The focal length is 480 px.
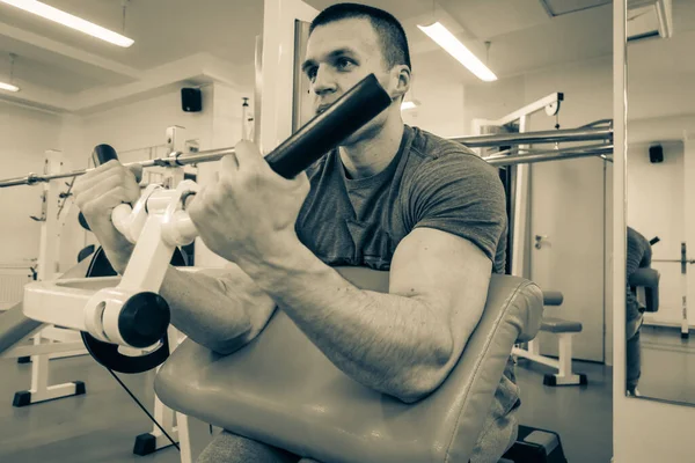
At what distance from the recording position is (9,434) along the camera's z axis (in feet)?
7.68

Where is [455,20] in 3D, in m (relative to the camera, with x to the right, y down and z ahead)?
(0.94, -1.83, 4.19)

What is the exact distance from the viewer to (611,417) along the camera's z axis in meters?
2.63

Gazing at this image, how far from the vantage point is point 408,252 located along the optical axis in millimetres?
765

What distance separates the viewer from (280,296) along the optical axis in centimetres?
56

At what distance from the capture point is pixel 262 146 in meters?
1.05

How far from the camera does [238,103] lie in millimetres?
6039

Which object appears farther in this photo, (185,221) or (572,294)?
(572,294)

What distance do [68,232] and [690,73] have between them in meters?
7.35

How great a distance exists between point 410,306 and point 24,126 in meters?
7.65

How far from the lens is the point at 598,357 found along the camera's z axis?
414cm

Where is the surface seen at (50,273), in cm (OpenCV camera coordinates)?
(-177, 25, 289)

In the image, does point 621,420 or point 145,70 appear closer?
point 621,420

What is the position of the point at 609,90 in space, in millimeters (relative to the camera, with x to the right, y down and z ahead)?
(2337, -1254, 4316)

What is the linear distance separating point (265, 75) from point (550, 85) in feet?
14.6

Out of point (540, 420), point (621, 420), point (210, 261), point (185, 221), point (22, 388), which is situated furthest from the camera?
point (210, 261)

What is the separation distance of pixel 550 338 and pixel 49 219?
412cm

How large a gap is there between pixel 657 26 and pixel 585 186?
2.90 meters

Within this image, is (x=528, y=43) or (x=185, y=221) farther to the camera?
(x=528, y=43)

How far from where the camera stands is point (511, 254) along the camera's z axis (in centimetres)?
395

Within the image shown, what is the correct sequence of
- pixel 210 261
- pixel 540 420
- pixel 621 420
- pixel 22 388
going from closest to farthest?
pixel 621 420
pixel 540 420
pixel 22 388
pixel 210 261

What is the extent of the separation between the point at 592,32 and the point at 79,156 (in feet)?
22.5

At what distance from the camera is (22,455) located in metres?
2.10
